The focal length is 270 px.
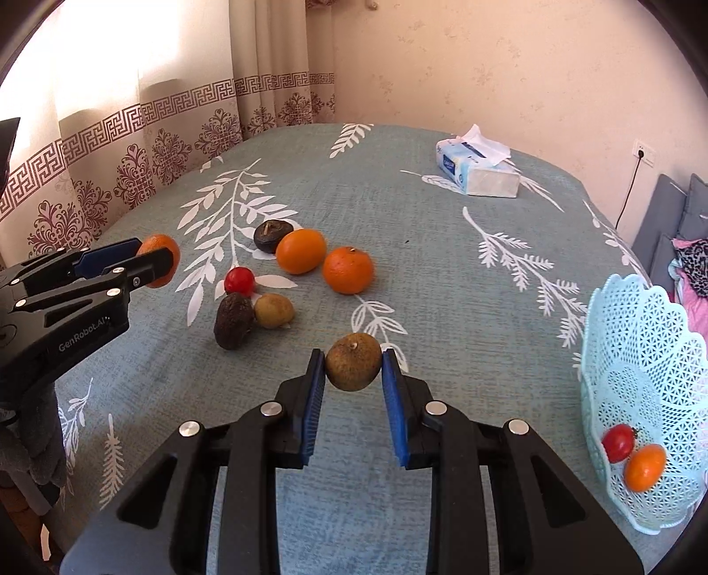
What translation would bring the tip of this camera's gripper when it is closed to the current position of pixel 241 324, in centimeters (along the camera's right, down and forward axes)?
(-7.4, -1.4, 4.1)

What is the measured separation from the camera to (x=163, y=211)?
0.317 meters

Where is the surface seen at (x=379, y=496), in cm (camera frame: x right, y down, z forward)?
(1.5, 10.7, 11.1)

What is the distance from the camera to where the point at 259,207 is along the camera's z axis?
0.322 m

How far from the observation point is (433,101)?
0.883m

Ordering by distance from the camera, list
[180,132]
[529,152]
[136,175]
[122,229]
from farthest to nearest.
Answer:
[529,152] → [180,132] → [136,175] → [122,229]

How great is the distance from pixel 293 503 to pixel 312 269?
180 millimetres

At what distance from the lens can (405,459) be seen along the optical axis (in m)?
0.064

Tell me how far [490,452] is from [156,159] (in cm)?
64.2

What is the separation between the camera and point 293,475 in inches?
4.72

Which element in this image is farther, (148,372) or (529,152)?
(529,152)

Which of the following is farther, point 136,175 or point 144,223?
point 136,175

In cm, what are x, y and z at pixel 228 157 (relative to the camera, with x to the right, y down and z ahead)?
(-24.1, -26.2, 45.4)

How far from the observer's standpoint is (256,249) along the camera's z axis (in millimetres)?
264

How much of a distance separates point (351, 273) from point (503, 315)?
0.421ft

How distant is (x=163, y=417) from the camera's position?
0.446ft

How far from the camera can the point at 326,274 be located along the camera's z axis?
21.0 centimetres

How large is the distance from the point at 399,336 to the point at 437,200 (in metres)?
0.208

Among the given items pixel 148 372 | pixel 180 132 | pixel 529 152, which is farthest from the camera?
pixel 529 152

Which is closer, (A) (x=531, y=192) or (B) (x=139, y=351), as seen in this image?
(B) (x=139, y=351)

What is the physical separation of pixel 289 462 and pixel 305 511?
0.079 m

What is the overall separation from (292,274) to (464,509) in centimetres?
21.9

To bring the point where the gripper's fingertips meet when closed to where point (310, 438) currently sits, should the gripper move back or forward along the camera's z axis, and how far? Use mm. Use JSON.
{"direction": "back", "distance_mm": 54}

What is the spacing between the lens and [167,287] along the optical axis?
22.7cm

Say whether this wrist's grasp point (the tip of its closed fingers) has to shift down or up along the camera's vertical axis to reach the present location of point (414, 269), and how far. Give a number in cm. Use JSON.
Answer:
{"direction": "up", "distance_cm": 5.5}

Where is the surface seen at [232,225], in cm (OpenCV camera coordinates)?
(-14.1, -7.7, 29.7)

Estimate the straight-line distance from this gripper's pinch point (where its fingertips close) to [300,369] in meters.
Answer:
0.057
